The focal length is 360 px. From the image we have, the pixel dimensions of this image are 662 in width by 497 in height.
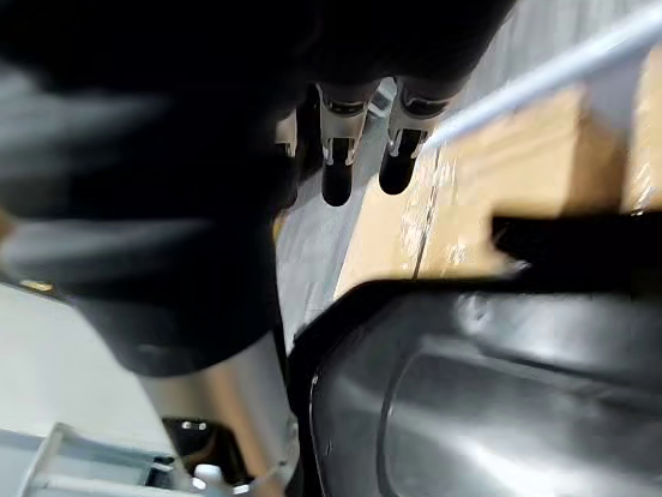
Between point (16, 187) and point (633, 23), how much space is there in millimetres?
246

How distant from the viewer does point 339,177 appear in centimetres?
14.8

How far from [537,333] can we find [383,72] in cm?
12.3

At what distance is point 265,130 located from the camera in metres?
0.053

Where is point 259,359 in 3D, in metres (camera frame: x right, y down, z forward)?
(-0.013, 0.021, 0.067)

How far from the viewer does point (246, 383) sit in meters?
0.066

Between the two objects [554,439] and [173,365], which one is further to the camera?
[554,439]

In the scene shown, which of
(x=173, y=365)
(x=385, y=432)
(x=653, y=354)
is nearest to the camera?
(x=173, y=365)

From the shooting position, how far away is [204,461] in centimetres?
7.0

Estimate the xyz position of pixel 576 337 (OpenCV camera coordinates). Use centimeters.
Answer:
(8.9, 3.3, 13.7)

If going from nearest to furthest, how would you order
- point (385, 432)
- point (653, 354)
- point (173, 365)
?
point (173, 365), point (653, 354), point (385, 432)

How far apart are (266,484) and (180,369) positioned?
3.9 cm

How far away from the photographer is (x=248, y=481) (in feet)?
0.248

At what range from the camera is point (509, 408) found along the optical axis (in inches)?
5.57

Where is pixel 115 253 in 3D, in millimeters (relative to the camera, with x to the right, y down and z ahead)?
(-30, 1, 49)

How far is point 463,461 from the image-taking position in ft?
0.466

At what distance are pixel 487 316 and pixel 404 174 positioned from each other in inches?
3.05

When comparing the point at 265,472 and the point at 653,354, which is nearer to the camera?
the point at 265,472

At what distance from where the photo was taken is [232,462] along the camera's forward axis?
7.1 centimetres

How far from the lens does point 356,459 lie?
0.597 ft

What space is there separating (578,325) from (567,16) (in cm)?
114.3

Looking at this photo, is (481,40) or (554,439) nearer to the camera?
(481,40)
